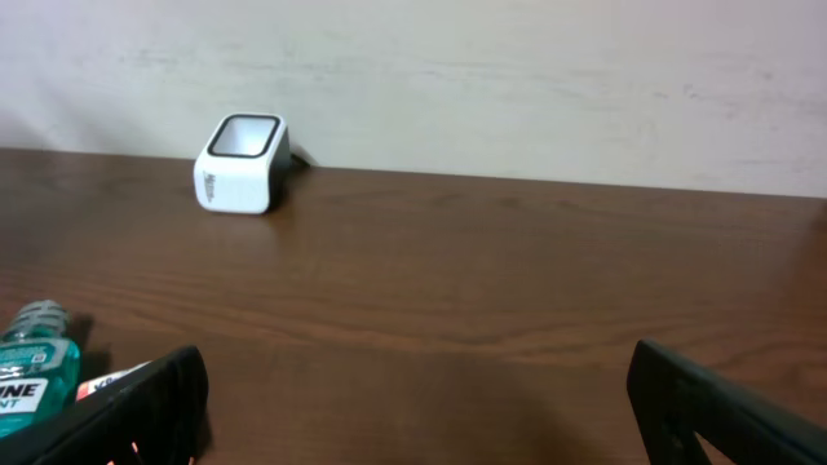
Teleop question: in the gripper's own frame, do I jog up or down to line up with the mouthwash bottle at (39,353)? down
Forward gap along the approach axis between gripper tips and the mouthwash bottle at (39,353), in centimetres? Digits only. 12.7
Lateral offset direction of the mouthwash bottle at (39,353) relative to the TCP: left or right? left
